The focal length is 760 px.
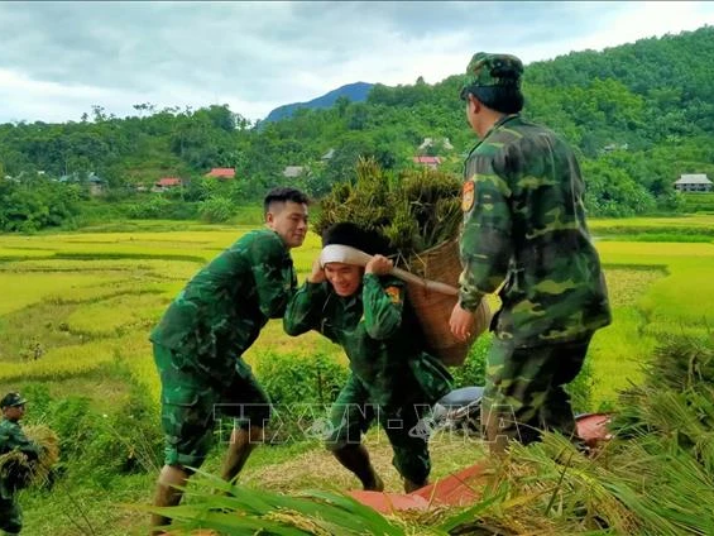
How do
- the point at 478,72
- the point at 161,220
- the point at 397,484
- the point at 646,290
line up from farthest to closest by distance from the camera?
the point at 161,220
the point at 646,290
the point at 397,484
the point at 478,72

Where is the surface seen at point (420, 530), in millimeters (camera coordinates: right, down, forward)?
(126, 522, 1512)

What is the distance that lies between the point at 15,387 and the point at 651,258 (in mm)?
9471

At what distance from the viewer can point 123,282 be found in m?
17.2

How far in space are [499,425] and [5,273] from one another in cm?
1837

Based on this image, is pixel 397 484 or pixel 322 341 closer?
pixel 397 484

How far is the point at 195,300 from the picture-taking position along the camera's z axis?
134 inches

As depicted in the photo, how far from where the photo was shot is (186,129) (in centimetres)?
1963

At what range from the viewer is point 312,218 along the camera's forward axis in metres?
3.28

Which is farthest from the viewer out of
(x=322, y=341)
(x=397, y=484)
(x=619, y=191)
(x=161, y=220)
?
(x=161, y=220)

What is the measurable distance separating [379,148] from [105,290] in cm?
1092

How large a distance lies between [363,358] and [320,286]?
36cm

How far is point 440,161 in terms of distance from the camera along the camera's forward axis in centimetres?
407

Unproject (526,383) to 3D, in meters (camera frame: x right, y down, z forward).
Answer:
(0.59, 0.40, 2.64)

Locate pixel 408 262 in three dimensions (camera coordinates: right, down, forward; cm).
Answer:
(20, -2, 300)

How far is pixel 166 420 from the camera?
11.1 ft

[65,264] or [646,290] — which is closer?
[646,290]

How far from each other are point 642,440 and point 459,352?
96cm

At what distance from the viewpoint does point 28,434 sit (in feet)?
16.1

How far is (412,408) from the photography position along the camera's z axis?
3.33 meters

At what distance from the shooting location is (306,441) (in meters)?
6.03

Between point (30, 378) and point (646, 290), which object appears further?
point (30, 378)

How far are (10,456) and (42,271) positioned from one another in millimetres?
15485
